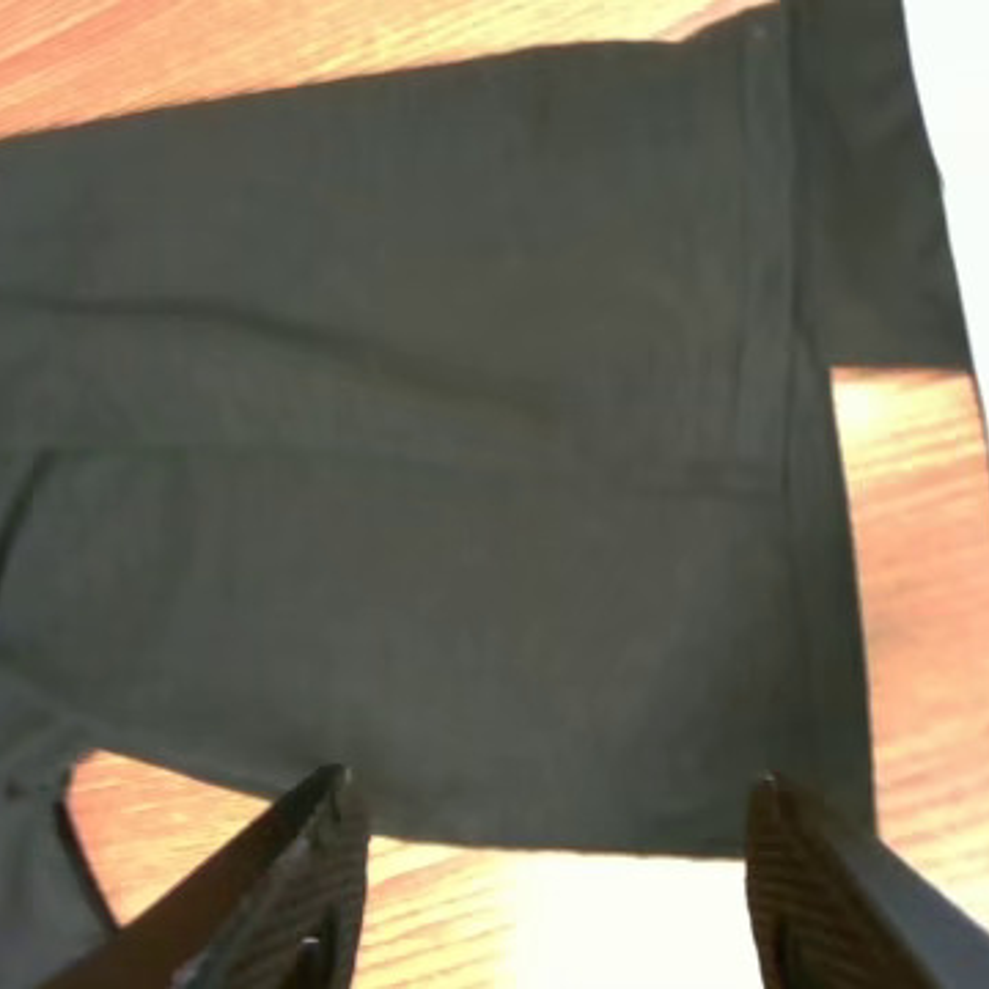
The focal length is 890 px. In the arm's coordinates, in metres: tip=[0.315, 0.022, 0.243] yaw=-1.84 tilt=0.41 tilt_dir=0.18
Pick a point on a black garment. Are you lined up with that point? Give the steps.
Black garment: pixel (259, 427)
Where the gripper would land: (679, 543)
Offset right in the picture ≈ -0.179 m
Offset up in the picture ≈ 0.044 m
Picture right, in the arm's axes = (cos(yaw), sin(yaw)) = (cos(-1.84), sin(-1.84)) = (-0.266, -0.964)
Picture up, in the arm's axes = (-sin(yaw), cos(yaw)) = (0.964, -0.266)
Move = offset right × picture right + offset up × picture up = -0.179 × (-0.266, -0.964) + 0.044 × (0.964, -0.266) = (0.090, 0.161) m
Target = tip + move = (0.315, 0.022) + (0.090, 0.161) = (0.405, 0.183) m
Distance to move = √(0.090² + 0.161²) = 0.184 m
Lined up (within 0.02 m)? 0.184 ≥ 0.02, so no
